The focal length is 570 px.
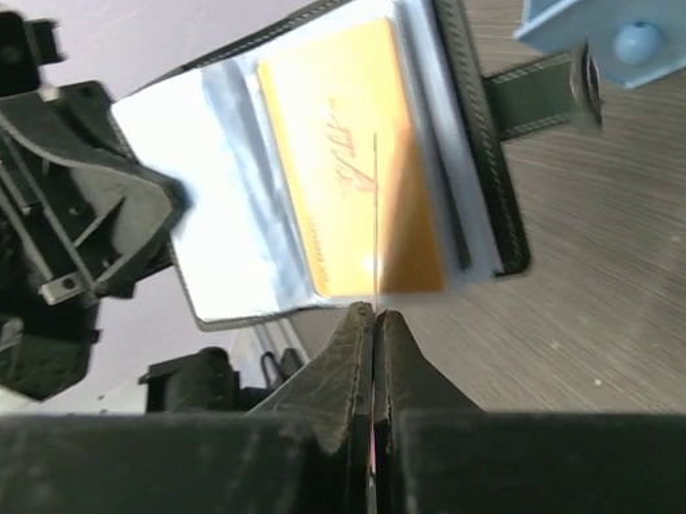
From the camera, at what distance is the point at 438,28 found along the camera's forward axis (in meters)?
0.166

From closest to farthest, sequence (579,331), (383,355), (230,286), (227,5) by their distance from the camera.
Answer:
(383,355), (230,286), (579,331), (227,5)

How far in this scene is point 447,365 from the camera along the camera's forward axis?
1.259 feet

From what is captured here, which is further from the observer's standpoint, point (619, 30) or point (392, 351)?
point (619, 30)

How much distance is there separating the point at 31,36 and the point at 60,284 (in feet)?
0.431

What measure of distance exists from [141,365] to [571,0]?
752mm

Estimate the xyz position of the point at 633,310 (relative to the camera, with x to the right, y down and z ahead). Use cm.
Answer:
(13.8, 2.5, 25.9)

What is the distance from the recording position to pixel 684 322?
0.235m

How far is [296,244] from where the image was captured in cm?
21.0

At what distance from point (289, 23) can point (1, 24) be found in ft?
0.603

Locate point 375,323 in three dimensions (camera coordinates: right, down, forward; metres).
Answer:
(0.008, 0.015, 0.128)

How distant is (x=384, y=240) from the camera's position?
0.609ft

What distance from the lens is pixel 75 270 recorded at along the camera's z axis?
0.282m

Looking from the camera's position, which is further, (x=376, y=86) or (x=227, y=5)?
(x=227, y=5)

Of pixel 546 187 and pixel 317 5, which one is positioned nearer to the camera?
pixel 317 5

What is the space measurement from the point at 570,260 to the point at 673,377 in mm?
86

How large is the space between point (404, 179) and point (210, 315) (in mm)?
114

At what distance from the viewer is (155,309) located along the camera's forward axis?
0.804 m

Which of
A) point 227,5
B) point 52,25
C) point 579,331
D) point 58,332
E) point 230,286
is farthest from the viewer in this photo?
point 227,5

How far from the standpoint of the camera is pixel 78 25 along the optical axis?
25.48 inches

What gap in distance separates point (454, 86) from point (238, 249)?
104 millimetres

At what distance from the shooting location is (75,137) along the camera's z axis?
10.61 inches

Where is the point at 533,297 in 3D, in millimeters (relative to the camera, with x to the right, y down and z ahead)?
(110, 23, 321)
